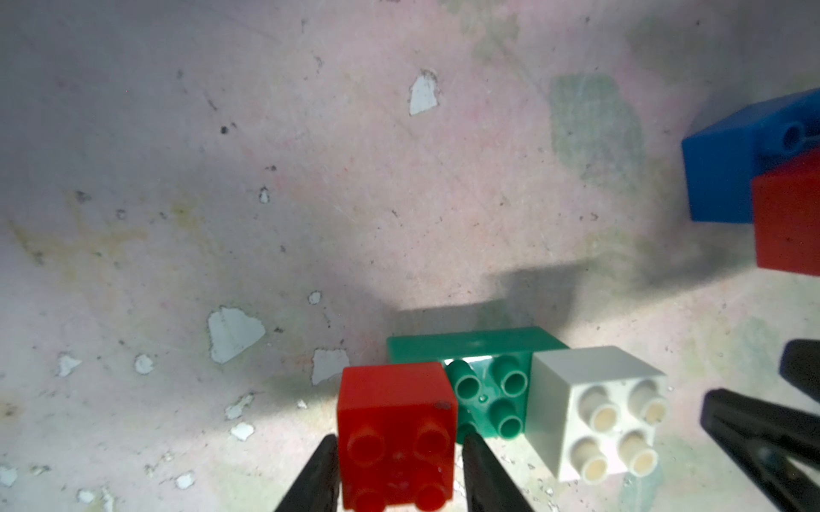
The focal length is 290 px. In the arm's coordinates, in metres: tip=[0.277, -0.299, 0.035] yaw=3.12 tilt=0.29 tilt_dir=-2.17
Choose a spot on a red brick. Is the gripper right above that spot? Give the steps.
Red brick: at (397, 438)
Spot straight below the gripper: (401, 436)
Error right in the image ≈ -0.003 m
Error up in the image ≈ 0.015 m
Image right, in the arm's axes = (cos(yaw), sin(yaw)) = (cos(3.12), sin(3.12)) = (-1.000, 0.022)
Image up, in the arm's axes = (-sin(yaw), cos(yaw)) = (-0.022, -1.000)
Move = error right * image right + error up * image up = -0.003 * (-1.000, 0.022) + 0.015 * (-0.022, -1.000) = (0.003, -0.015) m
Target = tip + move = (0.277, -0.299) + (0.003, -0.015) = (0.280, -0.314) m
Distance to move = sqrt(0.003^2 + (-0.015)^2) = 0.015 m
Lined up (within 0.02 m)? 0.015 < 0.02, so yes
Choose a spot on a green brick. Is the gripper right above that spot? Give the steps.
Green brick: at (484, 385)
Spot straight below the gripper: (401, 436)
Error right in the image ≈ 0.028 m
Error up in the image ≈ 0.015 m
Image right, in the arm's axes = (cos(yaw), sin(yaw)) = (cos(3.12), sin(3.12)) = (-1.000, 0.022)
Image up, in the arm's axes = (-sin(yaw), cos(yaw)) = (-0.022, -1.000)
Move = error right * image right + error up * image up = 0.028 * (-1.000, 0.022) + 0.015 * (-0.022, -1.000) = (-0.028, -0.014) m
Target = tip + move = (0.277, -0.299) + (-0.028, -0.014) = (0.249, -0.313) m
Distance to move = sqrt((-0.028)^2 + (-0.014)^2) = 0.031 m
Lined up (within 0.02 m)? 0.031 >= 0.02, so no
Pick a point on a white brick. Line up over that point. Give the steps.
White brick: at (599, 412)
Spot straight below the gripper: (401, 436)
Error right in the image ≈ 0.053 m
Error up in the image ≈ 0.017 m
Image right, in the arm's axes = (cos(yaw), sin(yaw)) = (cos(3.12), sin(3.12)) = (-1.000, 0.022)
Image up, in the arm's axes = (-sin(yaw), cos(yaw)) = (-0.022, -1.000)
Move = error right * image right + error up * image up = 0.053 * (-1.000, 0.022) + 0.017 * (-0.022, -1.000) = (-0.053, -0.016) m
Target = tip + move = (0.277, -0.299) + (-0.053, -0.016) = (0.224, -0.315) m
Distance to move = sqrt((-0.053)^2 + (-0.016)^2) = 0.055 m
Lined up before moving (within 0.02 m)? 0.055 >= 0.02, so no
